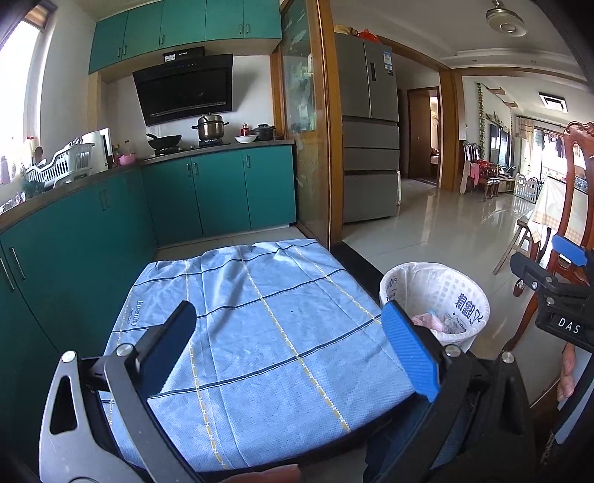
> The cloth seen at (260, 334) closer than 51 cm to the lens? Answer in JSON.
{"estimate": true}
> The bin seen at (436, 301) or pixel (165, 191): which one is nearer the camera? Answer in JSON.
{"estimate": "bin seen at (436, 301)"}
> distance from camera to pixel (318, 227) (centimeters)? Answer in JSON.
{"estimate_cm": 167.0}
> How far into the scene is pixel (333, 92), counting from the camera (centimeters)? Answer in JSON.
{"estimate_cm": 117.4}
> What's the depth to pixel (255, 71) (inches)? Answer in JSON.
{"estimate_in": 74.9}
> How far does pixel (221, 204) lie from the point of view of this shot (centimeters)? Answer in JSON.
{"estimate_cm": 185.0}
